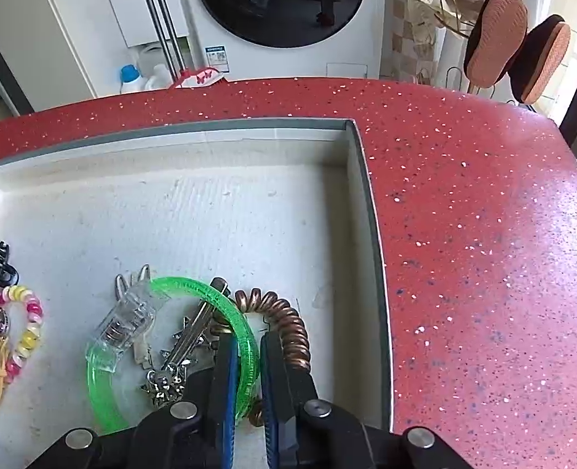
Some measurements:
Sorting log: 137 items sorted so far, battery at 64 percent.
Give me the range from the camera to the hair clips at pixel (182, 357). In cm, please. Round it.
13 centimeters
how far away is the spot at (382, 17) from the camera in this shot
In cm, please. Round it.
89 centimeters
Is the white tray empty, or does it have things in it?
It has things in it
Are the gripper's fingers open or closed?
Nearly closed
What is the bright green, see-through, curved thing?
A bracelet or ring-shaped band
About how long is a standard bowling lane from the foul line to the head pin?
It is 60 feet, or about 18.3 metres, from the foul line to the head pin.
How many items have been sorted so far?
So far, 137 items have been sorted.
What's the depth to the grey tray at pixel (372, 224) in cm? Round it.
14 centimeters
